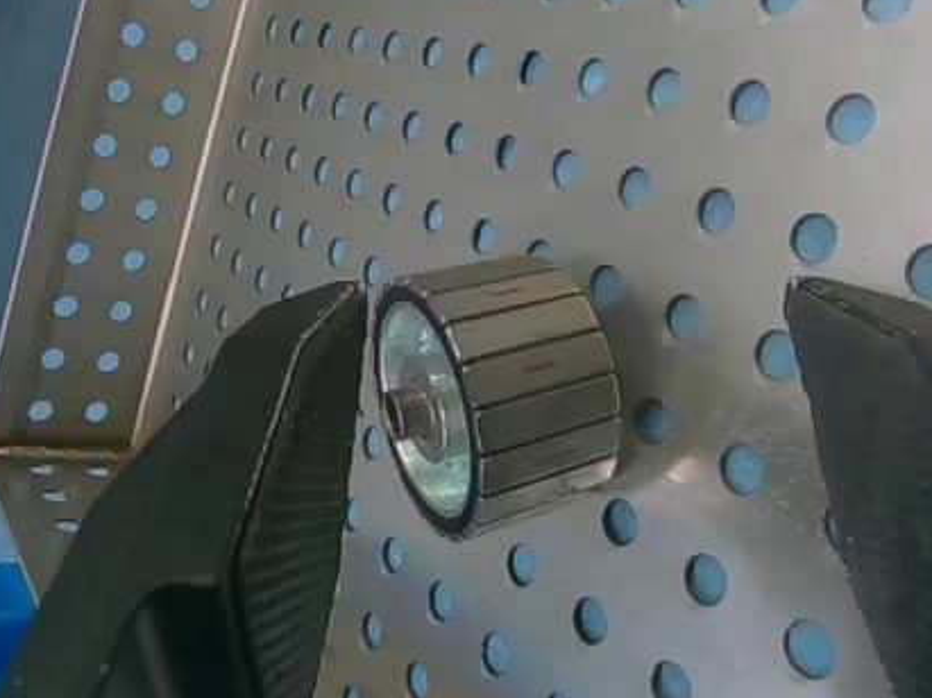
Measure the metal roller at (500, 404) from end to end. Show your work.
Actual size ≈ 3.2 cm
Endpoints: (471, 265), (524, 514)
Apparent size = sqrt((524 - 471)^2 + (514 - 265)^2) = 255 px
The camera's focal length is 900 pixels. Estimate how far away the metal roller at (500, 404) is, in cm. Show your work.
Distance = focal length * actual size / apparent size = 900 * 3.2 / 255 = 11.3 cm
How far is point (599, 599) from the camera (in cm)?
12.5
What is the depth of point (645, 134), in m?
0.132
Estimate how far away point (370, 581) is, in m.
0.164
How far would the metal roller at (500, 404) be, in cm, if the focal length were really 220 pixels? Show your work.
Distance = focal length * actual size / apparent size = 220 * 3.2 / 255 = 2.8 cm
